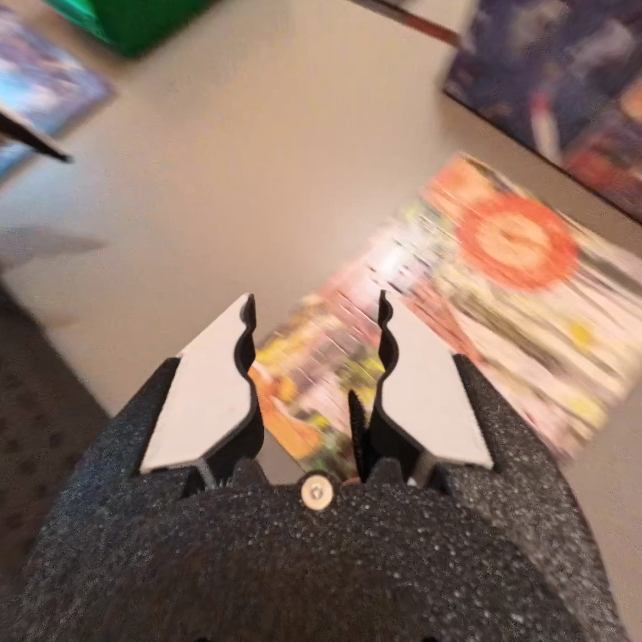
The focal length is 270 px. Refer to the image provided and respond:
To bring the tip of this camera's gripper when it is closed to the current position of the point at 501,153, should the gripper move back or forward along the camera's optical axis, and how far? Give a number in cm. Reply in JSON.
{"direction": "forward", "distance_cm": 10.2}

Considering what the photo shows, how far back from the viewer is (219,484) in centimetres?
6.7

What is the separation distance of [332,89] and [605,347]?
0.351 m

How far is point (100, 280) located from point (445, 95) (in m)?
0.388

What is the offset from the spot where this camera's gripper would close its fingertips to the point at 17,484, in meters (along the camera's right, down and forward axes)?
(-0.208, 0.128, 0.033)

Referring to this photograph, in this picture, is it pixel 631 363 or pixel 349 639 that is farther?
pixel 631 363

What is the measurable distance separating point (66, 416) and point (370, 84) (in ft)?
1.374

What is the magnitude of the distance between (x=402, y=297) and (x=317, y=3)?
40.3 centimetres

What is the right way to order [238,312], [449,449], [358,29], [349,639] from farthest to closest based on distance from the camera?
[358,29]
[238,312]
[449,449]
[349,639]

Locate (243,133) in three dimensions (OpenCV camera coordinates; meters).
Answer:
(-0.082, -0.200, 0.287)

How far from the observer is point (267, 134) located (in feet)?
0.931

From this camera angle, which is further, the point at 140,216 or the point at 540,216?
the point at 140,216

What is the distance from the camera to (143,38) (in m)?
0.325

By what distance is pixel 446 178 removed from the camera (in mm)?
252

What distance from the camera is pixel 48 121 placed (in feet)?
1.019

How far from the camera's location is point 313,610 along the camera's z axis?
3.9cm

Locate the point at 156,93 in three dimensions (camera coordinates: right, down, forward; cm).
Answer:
(-19.2, -26.6, 31.4)

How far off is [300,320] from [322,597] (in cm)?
18.9

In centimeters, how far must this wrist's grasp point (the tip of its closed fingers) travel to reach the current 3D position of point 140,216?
22.9

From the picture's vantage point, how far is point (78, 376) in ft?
0.737

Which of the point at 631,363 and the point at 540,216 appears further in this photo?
the point at 540,216

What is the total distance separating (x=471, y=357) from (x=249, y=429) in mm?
190

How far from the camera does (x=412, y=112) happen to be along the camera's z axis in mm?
277

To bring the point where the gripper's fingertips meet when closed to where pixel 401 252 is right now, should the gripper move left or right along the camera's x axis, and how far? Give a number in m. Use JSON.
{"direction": "right", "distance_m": 0.071}

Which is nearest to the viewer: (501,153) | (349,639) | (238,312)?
(349,639)

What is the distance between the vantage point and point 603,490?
176 mm

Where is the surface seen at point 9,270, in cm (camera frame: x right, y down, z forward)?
(-30.0, -4.9, 26.0)
